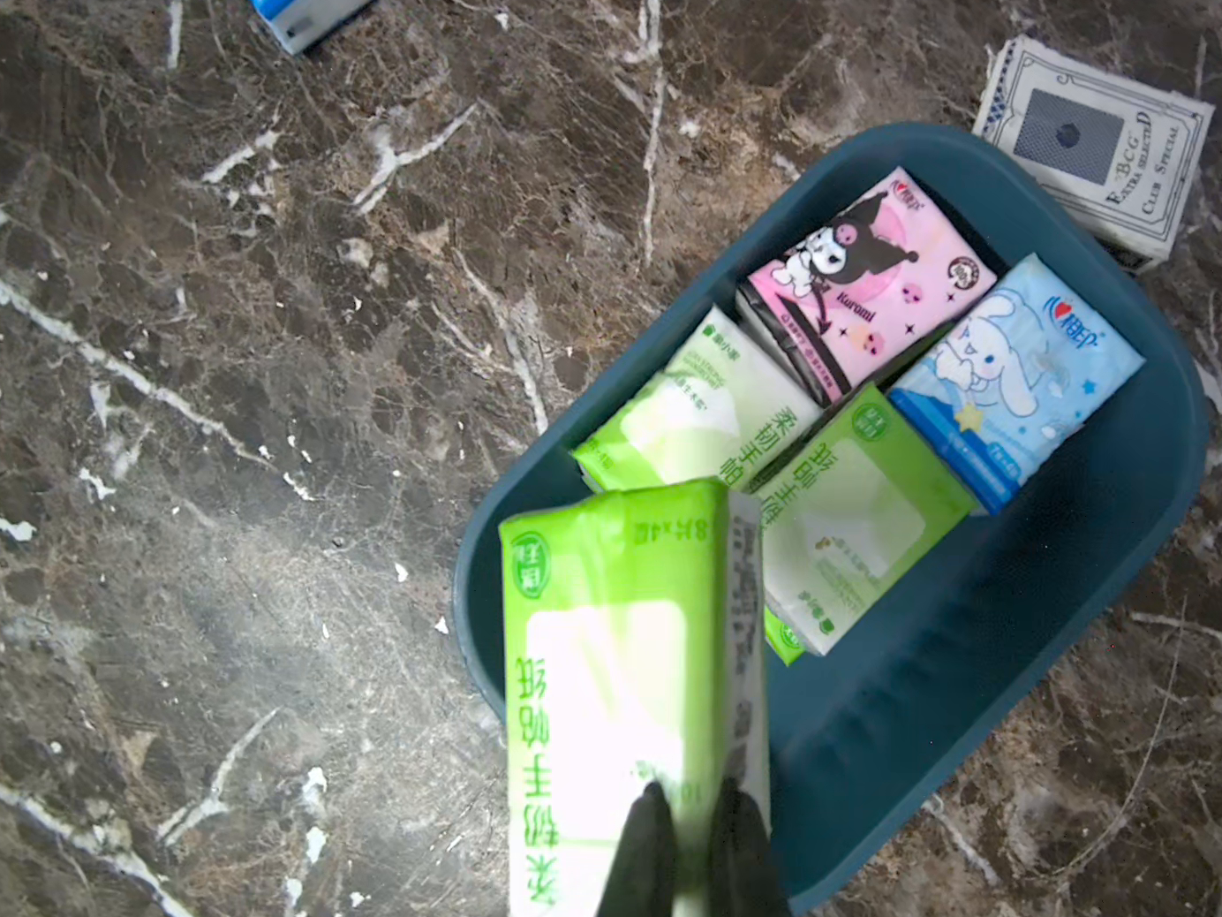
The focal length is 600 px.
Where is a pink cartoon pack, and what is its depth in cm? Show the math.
Pixel: (884, 274)
Opposite edges: (777, 351), (951, 225)
Apparent size = √((951 − 777)² + (351 − 225)²) = 215 px
Real size ≈ 7.4 cm
Depth = focal length × real size / apparent size = 600 × 7.4 / 215 = 20.7 cm
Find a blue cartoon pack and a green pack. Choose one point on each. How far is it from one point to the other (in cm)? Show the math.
Blue cartoon pack: pixel (1031, 362), depth ≈ 20.6 cm
Green pack: pixel (631, 572), depth ≈ 9.9 cm
Gap in the image plane ≈ 13.9 cm
Depth gap = 20.6 − 9.9 = 10.7 cm
Straight-line distance = √(gap in the image plane² + depth gap²) = √(13.9² + 10.7²) = 17.5 cm
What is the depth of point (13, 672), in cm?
26.3
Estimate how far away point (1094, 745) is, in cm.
25.6
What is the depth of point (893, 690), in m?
0.242
